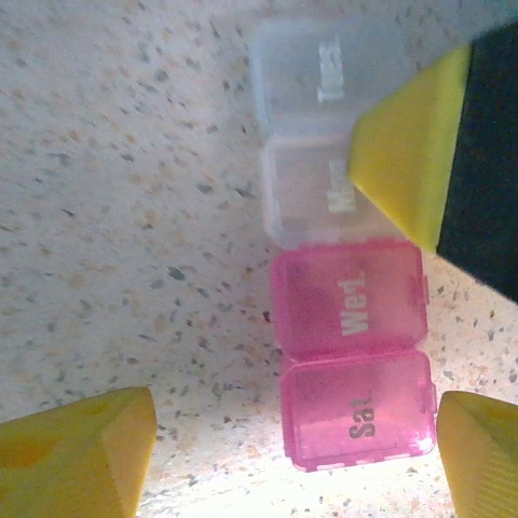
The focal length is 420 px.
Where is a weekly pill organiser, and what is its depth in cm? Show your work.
Position in the image: (348, 280)
Edge pixels: (324, 20), (364, 462)
Size in pixels = sqrt((364 - 324)^2 + (462 - 20)^2) = 444 px
Actual size ≈ 12.7 cm
Depth = focal length * actual size / size in pixels = 420 * 12.7 / 444 = 12.0 cm
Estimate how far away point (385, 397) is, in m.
0.11
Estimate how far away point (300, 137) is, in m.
0.12
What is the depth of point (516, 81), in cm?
6.3
